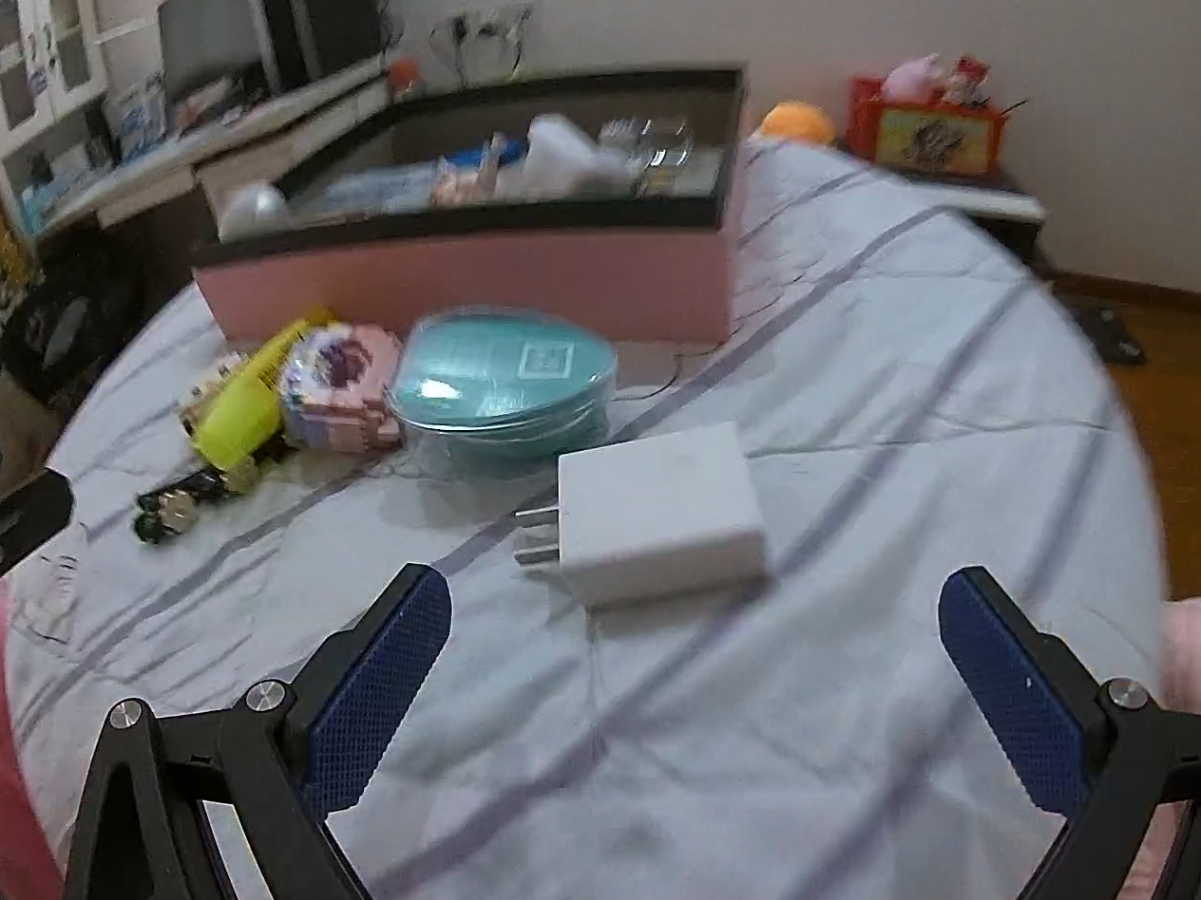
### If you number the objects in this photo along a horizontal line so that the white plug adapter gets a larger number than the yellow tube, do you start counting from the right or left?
left

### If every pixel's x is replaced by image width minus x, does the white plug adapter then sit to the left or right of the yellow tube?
left

